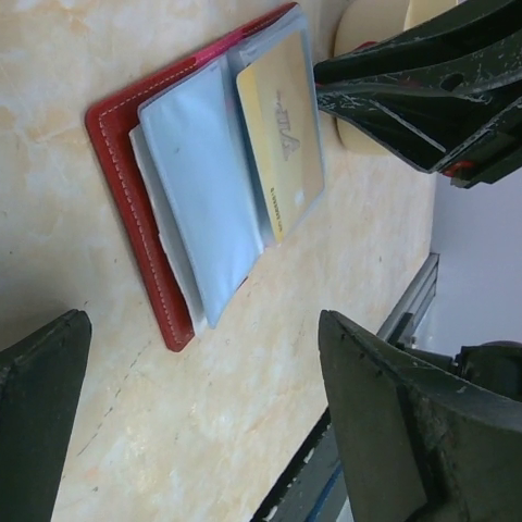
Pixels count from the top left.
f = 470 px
[request] How far must I push the gripper forward so the fingertips line up with the gold card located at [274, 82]?
[reply] 112 millimeters
[request] With a tolerance of 19 millimeters, is the gripper pointed at the gold card? Answer yes or no.
[reply] no
